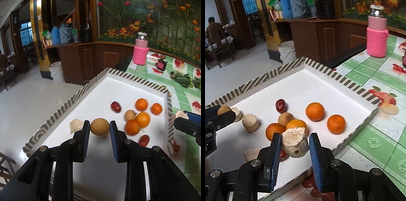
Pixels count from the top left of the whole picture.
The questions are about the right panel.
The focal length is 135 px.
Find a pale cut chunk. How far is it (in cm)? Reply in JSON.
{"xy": [294, 141], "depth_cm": 11.1}
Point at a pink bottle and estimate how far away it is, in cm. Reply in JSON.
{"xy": [377, 37], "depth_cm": 33.7}
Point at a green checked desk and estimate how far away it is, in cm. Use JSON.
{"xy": [401, 144], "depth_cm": 16.6}
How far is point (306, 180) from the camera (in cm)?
16.5
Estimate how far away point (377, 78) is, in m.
0.30
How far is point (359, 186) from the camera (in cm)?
6.2
